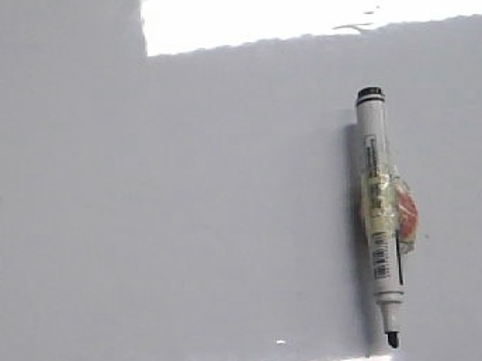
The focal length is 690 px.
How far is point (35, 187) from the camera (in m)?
0.366
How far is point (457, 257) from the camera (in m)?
0.366
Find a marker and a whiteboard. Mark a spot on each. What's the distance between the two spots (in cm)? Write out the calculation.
Marker: at (380, 207), depth: about 34.5 cm
Whiteboard: at (2, 209), depth: about 36.2 cm
Gap in the image plane: about 19.2 cm
Depth gap = 36.2 - 34.5 = 1.7 cm
Total distance = sqrt(gap in the image plane^2 + depth gap^2) = sqrt(19.2^2 + 1.7^2) = 19.3 cm
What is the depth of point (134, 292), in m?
0.355
